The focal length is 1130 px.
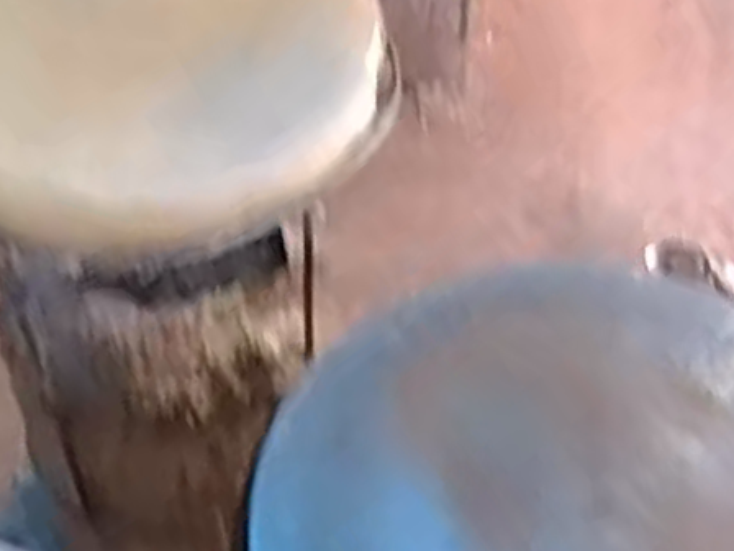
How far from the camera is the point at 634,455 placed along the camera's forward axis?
2.093ft

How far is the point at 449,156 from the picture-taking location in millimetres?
2123

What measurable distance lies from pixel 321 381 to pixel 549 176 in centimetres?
152.9

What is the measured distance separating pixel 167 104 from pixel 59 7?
0.488 feet

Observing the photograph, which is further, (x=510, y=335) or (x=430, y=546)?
(x=510, y=335)

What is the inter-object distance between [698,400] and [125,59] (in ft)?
1.506

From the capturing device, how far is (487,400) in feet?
2.175

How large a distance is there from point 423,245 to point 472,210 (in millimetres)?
149

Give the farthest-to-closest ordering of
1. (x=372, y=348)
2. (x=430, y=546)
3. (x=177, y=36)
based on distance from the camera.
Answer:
(x=177, y=36), (x=372, y=348), (x=430, y=546)

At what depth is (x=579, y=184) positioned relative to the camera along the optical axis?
2.120 meters

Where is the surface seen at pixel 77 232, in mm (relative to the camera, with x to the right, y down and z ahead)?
(-179, -26, 723)

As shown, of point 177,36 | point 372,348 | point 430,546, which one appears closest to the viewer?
point 430,546

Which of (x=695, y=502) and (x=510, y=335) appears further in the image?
(x=510, y=335)

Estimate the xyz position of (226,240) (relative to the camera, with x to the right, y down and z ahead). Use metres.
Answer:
(-0.089, -0.022, 0.741)

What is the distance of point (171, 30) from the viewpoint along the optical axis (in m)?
0.857

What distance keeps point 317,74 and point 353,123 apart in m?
0.053

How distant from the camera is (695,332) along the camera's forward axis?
27.61 inches

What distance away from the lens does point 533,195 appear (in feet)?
6.920

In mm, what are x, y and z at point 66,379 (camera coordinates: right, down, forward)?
(-244, 86, 941)

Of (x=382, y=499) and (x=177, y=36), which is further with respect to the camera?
(x=177, y=36)

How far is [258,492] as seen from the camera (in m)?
0.628

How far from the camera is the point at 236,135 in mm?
770

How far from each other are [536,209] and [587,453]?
1485 mm
